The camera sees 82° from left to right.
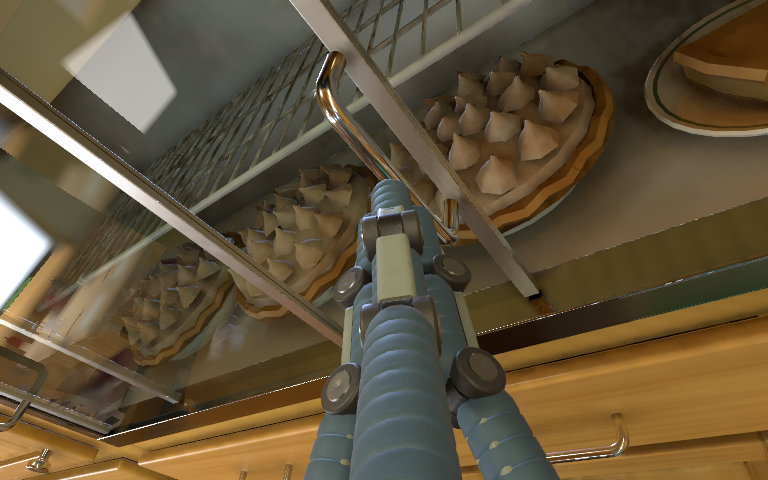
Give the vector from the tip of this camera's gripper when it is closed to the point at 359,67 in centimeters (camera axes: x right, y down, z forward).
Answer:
(-1.6, -8.0, 4.3)

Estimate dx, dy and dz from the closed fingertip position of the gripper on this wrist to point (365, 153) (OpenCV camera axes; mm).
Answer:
(-13, -35, 30)

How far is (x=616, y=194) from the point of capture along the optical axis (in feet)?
1.146

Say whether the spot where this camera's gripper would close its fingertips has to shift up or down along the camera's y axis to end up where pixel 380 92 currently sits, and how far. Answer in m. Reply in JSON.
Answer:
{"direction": "up", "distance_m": 0.071}

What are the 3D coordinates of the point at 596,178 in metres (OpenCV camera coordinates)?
(0.178, -0.051, 0.372)

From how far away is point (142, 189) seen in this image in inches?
10.70

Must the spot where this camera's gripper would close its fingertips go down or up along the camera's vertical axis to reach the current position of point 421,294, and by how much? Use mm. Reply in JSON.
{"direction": "down", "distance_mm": 20}

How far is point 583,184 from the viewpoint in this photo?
376 mm

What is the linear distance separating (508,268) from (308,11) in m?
0.209

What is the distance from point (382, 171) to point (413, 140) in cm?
4.4

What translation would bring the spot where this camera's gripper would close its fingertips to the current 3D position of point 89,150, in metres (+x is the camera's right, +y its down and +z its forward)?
(-0.172, -0.046, 0.077)

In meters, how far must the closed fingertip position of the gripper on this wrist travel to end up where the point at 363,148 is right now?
0.049

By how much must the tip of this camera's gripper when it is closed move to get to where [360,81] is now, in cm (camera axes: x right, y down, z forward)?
(-1.6, -7.5, 4.8)

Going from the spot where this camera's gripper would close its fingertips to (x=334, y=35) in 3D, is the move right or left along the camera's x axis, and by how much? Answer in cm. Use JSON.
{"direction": "left", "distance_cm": 2.8}

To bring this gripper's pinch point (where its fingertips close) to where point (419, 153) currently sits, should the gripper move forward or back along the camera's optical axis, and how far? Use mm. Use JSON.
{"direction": "forward", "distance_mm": 76}

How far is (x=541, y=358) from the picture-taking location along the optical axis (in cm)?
38.8

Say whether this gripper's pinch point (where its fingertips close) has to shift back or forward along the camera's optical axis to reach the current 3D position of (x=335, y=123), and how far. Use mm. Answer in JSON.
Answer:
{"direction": "forward", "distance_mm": 20}

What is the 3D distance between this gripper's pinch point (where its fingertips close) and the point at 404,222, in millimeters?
40

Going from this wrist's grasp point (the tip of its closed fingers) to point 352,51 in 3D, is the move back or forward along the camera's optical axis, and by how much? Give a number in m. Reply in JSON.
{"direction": "forward", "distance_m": 0.037}

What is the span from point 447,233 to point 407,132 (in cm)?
5.9
